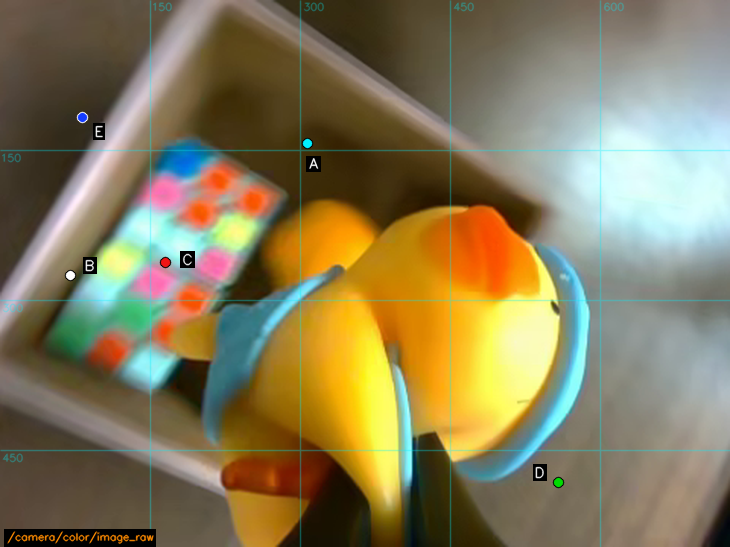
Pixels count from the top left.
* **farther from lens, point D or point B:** Point D
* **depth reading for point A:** 31.6 centimetres
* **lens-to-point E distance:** 29.7 centimetres
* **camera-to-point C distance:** 25.0 centimetres
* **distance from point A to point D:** 29.7 centimetres
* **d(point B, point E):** 11.5 centimetres
